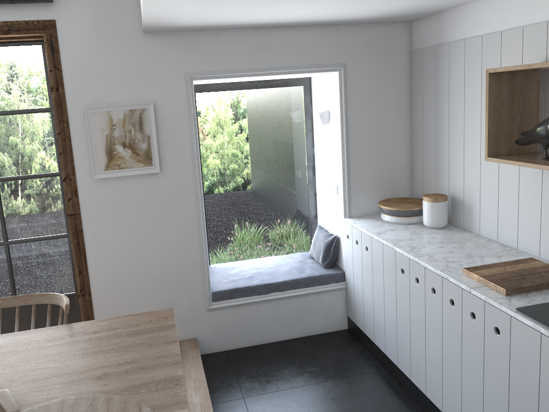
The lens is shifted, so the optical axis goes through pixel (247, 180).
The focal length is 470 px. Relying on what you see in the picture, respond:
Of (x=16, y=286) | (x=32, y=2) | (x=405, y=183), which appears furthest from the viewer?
(x=405, y=183)

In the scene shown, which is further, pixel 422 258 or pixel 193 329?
pixel 193 329

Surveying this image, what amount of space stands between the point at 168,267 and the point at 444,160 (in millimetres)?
2026

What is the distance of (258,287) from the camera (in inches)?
138

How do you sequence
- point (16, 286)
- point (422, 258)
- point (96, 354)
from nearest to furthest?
point (96, 354) < point (422, 258) < point (16, 286)

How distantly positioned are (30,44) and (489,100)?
2734 mm

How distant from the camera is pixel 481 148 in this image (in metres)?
2.83

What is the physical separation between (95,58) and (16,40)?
51cm

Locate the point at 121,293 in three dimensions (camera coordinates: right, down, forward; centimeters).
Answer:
(-87, 78, 328)

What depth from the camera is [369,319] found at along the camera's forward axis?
328 centimetres

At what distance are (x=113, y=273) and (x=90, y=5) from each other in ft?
5.77

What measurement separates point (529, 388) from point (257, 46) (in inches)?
96.1

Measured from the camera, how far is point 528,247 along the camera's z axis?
2.55 metres

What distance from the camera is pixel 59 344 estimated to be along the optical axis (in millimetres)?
1927

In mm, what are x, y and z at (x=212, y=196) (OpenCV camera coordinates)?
(-291, 133, 3928)

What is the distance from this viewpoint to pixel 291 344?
3.53 m

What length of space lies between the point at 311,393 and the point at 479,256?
1.30 meters

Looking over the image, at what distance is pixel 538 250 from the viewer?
2.49m

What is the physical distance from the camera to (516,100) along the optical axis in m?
2.35

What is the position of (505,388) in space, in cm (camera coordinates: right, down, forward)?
(110, 88, 201)

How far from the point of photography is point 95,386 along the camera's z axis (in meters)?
1.61

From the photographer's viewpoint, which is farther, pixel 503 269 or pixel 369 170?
pixel 369 170

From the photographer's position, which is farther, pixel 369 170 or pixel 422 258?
pixel 369 170
